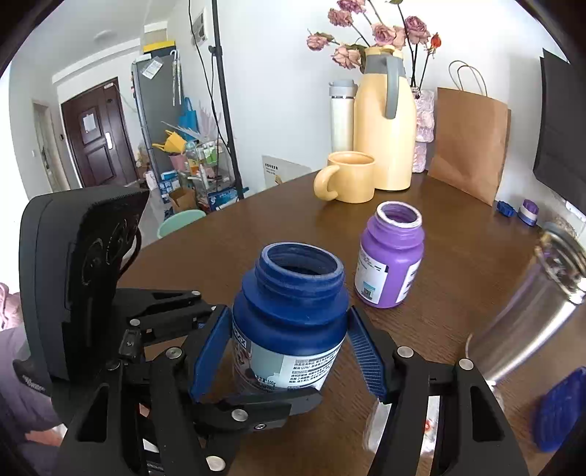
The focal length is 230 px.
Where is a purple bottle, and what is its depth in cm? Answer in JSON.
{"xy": [392, 264], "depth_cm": 17.7}
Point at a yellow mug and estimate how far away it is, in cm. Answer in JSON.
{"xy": [348, 178], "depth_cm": 36.1}
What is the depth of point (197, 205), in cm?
174.8
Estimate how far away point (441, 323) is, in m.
0.19
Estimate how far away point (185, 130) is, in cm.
153.2
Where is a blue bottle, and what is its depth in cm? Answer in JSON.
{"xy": [289, 311], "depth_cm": 9.2}
